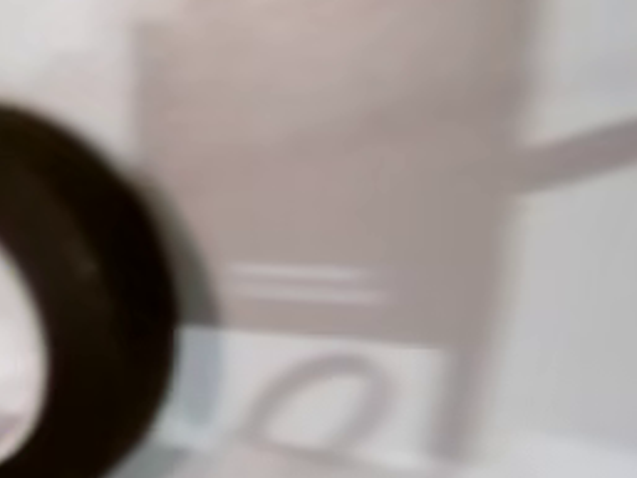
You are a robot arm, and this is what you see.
1. How far apart are point (x=184, y=35) and point (x=330, y=256) in real space, point to point (inches)?
About 1.3 inches.
2. What's the camera's distance to point (x=395, y=370) (inches)?
About 4.5 inches.
3. So how far away from us is point (x=330, y=256) in this picture (inches)?
About 4.4 inches.
4. How much distance separates the camera from point (x=192, y=115) (inches)?
About 4.4 inches.
5. depth of point (x=467, y=209)
(in inches)
About 4.2 inches.
6. What's the depth of point (x=633, y=454) in this frame (inches)?
About 4.3 inches.
7. Quick one: depth of point (x=70, y=191) (inches)?
About 4.4 inches.
